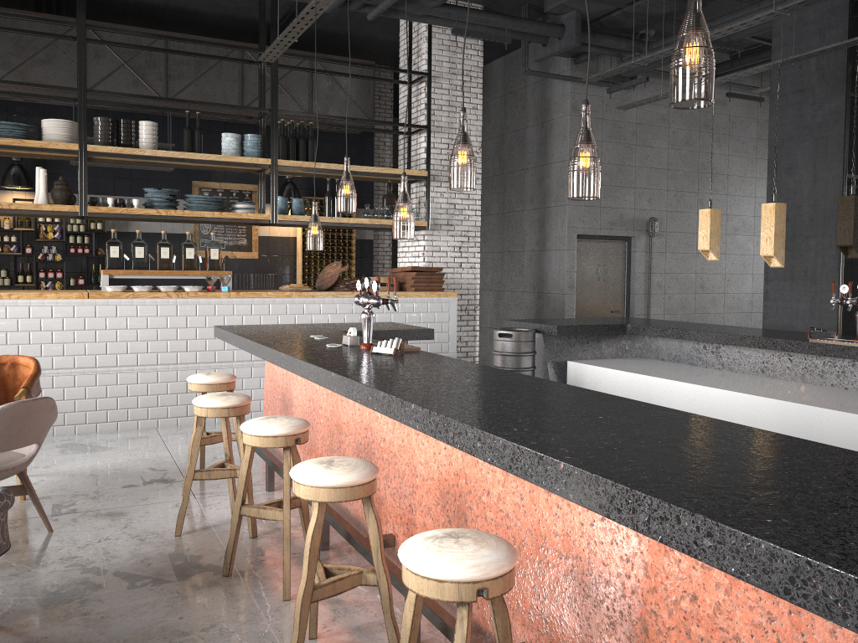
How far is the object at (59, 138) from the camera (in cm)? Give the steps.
Endpoints: (42, 137), (78, 137)
Real span ~ 36.1 cm
Apparent span = 78 - 42 = 36 px
Focal length ~ 740 px
Distance from the camera = focal length * real span / apparent span = 740 * 36.1 / 36 = 742.1 cm
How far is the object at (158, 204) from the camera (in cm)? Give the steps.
Endpoints: (143, 204), (178, 205)
Real span ~ 36.7 cm
Apparent span = sqrt((178 - 143)**2 + (205 - 204)**2) = 35 px
Distance from the camera = focal length * real span / apparent span = 740 * 36.7 / 35 = 775.9 cm
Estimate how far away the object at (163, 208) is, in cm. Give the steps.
Endpoints: (145, 207), (176, 208)
Real span ~ 32.8 cm
Apparent span = sqrt((176 - 145)**2 + (208 - 207)**2) = 31 px
Distance from the camera = focal length * real span / apparent span = 740 * 32.8 / 31 = 783.0 cm
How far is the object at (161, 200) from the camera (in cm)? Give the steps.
Endpoints: (145, 200), (177, 201)
Real span ~ 34.5 cm
Apparent span = sqrt((177 - 145)**2 + (201 - 200)**2) = 32 px
Distance from the camera = focal length * real span / apparent span = 740 * 34.5 / 32 = 797.8 cm
